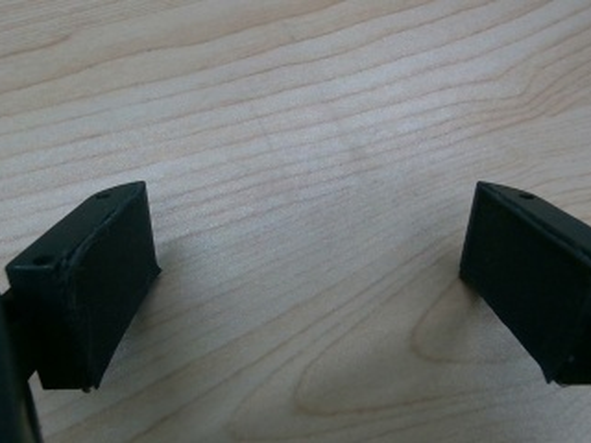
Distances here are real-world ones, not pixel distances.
Operator: Tell me how far it is between the spot at pixel <580, 139> and the spot at pixel <74, 331>.
Robot: 14.4cm
Operator: Depth order question: does the spot at pixel <74, 331> come after the spot at pixel <580, 139> going away from the camera? Answer yes or no.
Robot: no
Operator: Roughly how far is the spot at pixel <366, 294> from the spot at pixel <492, 296> in the actual scene?
Robot: 2.8cm
Operator: From where this photo was taken, how far away is the spot at pixel <355, 231>?
Robot: 10.8cm
Operator: Report the depth value at the spot at pixel <366, 294>.
Robot: 10.1cm
Operator: The spot at pixel <318, 246> is how far from the camera?
Robot: 10.6cm
Operator: I need the actual distance from the spot at pixel <318, 246> to the spot at pixel <355, 231>, not the on-screen one.
Robot: 1.1cm
Operator: Let me know the depth of the spot at pixel <492, 296>.
Robot: 8.6cm
